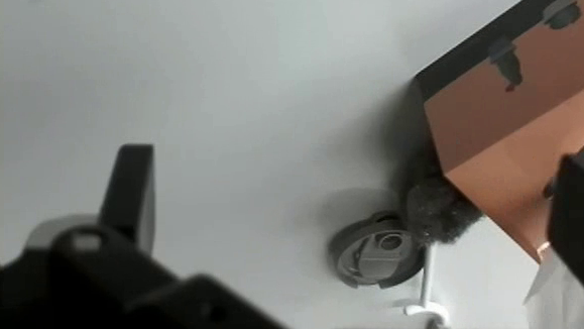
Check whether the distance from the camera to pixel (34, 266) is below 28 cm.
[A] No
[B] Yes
[B] Yes

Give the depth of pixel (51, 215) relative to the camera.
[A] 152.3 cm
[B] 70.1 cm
[B] 70.1 cm

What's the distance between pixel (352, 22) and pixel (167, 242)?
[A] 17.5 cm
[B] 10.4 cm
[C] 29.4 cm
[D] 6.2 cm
[C] 29.4 cm

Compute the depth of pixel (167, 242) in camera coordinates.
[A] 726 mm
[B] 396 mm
[A] 726 mm

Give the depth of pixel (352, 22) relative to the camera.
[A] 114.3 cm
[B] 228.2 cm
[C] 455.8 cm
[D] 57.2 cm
[D] 57.2 cm

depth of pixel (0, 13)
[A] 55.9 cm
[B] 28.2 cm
[A] 55.9 cm

